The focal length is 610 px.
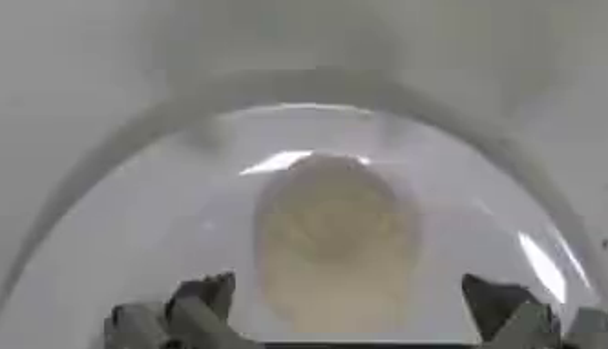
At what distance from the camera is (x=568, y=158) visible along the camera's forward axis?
34.5 cm

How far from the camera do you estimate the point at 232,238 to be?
1.033ft

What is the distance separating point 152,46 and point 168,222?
0.325ft

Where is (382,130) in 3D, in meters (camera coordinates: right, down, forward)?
(0.041, -0.023, 0.313)

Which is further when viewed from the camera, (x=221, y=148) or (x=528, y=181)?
(x=528, y=181)

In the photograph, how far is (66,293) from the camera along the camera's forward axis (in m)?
0.296

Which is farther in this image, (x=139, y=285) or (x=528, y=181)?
(x=528, y=181)

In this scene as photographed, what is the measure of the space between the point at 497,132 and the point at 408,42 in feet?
0.238

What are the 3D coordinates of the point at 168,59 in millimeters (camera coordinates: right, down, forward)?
(-74, -63, 334)

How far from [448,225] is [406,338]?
6.4 cm

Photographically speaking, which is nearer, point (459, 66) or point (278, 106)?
point (278, 106)

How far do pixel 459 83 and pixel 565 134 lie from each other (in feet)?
0.227

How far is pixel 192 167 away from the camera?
0.305m

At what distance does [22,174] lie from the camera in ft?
1.053

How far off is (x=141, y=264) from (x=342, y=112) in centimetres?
12.7

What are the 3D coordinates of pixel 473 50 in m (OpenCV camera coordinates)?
(0.099, -0.072, 0.348)

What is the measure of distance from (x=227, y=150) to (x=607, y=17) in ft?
0.794

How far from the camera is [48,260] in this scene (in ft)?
0.957

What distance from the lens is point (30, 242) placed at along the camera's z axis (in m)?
0.317

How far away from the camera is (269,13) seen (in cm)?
34.1

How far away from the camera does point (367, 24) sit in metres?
0.344
